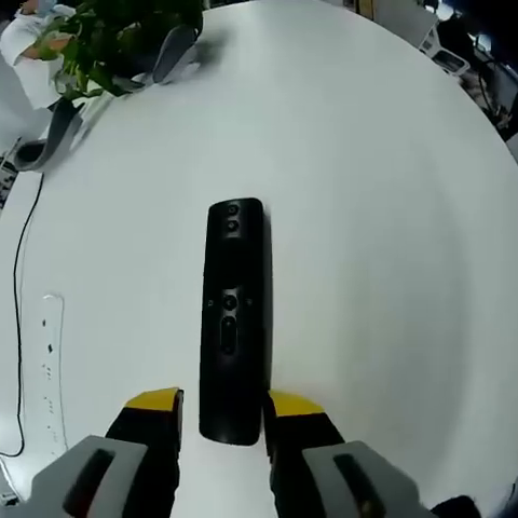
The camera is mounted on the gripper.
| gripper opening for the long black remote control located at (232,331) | 3.5 centimetres |
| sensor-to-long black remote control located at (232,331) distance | 12.3 centimetres |
